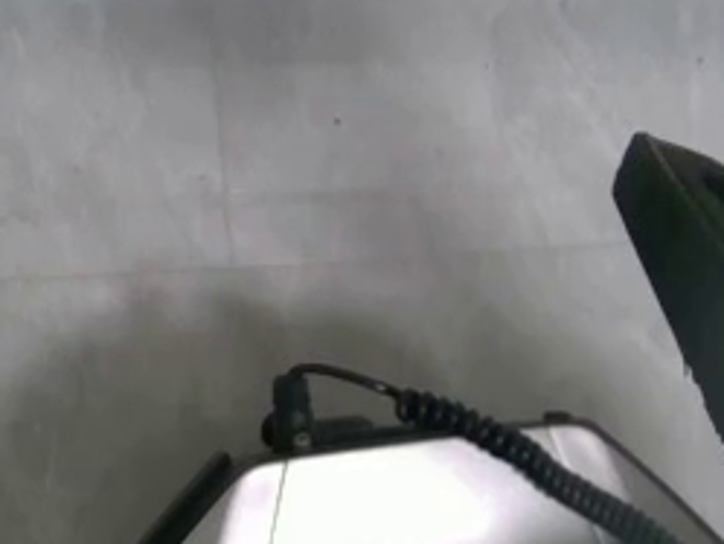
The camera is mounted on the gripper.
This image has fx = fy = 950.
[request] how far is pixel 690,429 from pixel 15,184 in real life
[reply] About 67.5 centimeters.
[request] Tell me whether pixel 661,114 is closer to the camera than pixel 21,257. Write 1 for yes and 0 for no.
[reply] 0
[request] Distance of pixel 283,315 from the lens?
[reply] About 84.9 centimeters.
